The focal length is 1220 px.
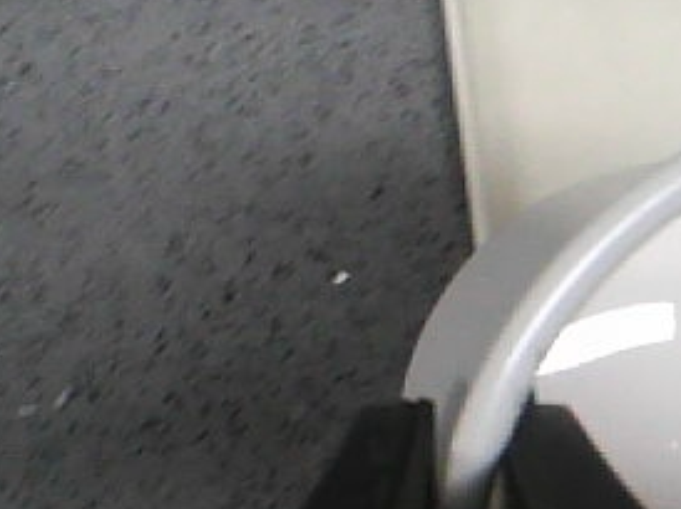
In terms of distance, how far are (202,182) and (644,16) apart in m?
0.128

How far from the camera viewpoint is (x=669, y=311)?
188mm

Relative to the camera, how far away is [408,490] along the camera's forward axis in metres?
0.103

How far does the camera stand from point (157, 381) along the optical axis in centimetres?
29.7

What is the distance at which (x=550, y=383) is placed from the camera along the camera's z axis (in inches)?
7.52

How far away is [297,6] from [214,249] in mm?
69

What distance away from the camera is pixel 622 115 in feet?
1.051

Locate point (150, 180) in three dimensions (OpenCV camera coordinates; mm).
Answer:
(-47, -19, 308)

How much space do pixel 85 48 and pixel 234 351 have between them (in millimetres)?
86

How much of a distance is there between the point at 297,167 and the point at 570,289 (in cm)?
20.5

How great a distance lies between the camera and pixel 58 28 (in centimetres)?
31.5

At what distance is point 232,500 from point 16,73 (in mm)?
118

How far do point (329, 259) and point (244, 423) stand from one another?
45mm

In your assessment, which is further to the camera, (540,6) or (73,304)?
(540,6)

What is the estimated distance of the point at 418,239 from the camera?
30.9 cm

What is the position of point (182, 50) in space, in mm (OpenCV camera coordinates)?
(-40, -52, 316)

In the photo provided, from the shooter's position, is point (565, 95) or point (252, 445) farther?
point (565, 95)

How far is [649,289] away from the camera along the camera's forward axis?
0.617 feet

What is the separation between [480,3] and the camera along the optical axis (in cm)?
32.4

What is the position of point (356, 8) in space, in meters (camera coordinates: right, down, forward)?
(0.004, -0.065, 0.323)

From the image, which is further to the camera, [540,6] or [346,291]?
[540,6]
